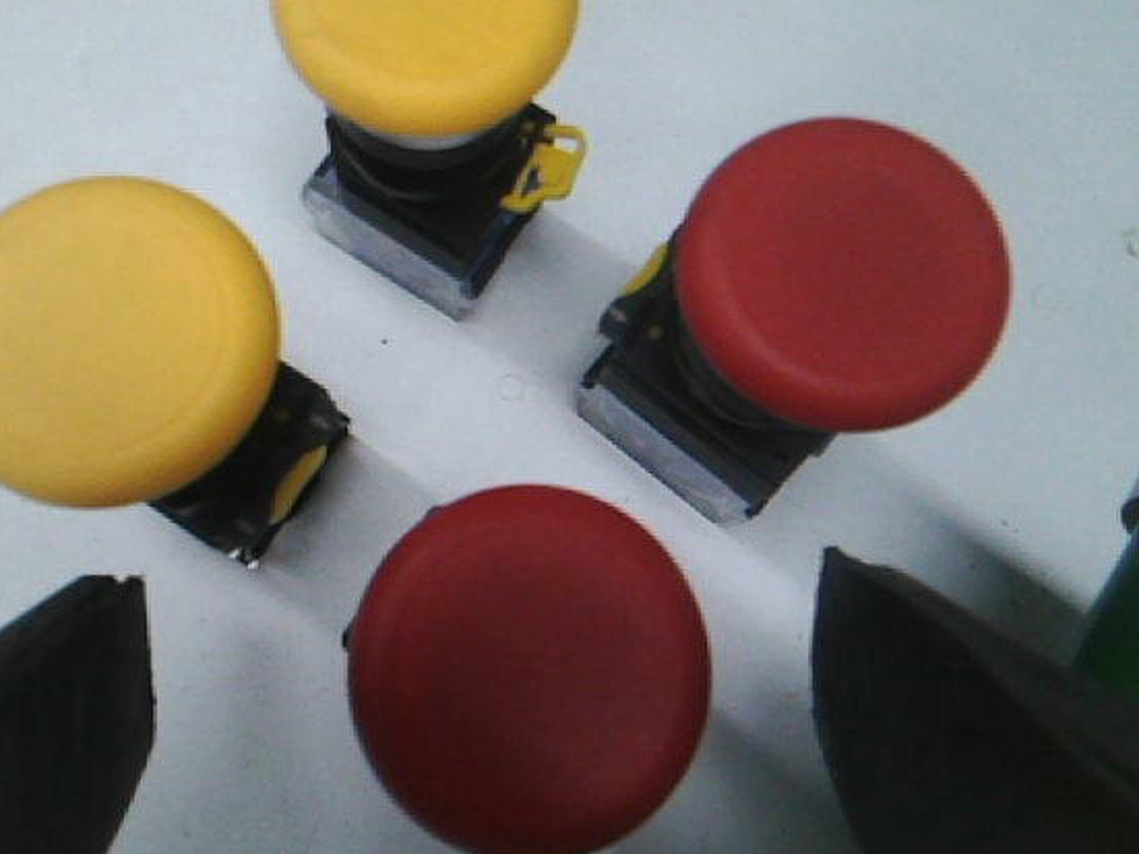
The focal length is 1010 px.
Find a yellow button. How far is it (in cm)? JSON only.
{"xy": [102, 344], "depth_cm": 11.1}
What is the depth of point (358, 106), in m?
0.124
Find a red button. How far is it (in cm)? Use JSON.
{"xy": [530, 671], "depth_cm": 10.5}
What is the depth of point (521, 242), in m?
0.198
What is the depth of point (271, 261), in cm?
19.5
